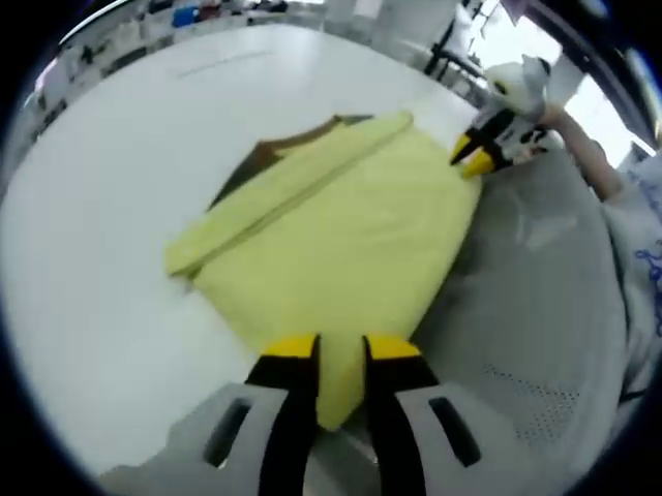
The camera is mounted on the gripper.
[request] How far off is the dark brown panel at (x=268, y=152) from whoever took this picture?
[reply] About 20.1 centimeters
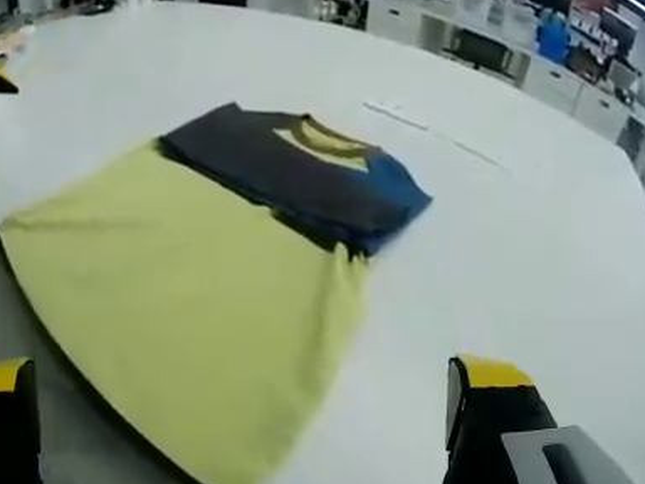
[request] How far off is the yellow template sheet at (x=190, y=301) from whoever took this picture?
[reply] About 27.6 centimeters
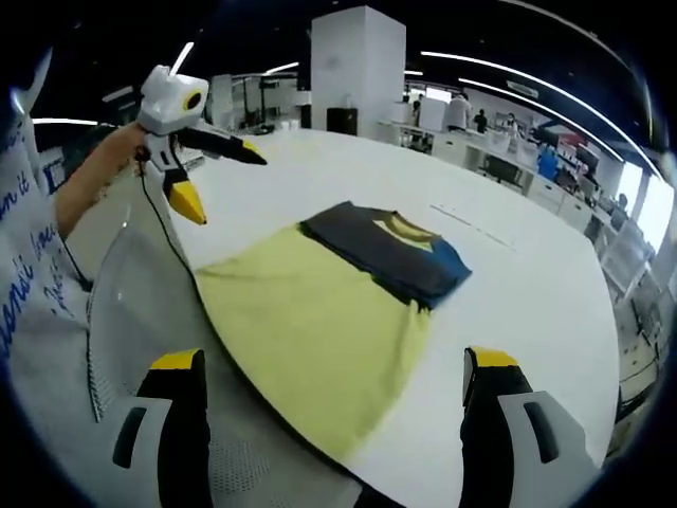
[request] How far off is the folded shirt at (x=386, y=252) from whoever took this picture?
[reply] About 40.3 centimeters
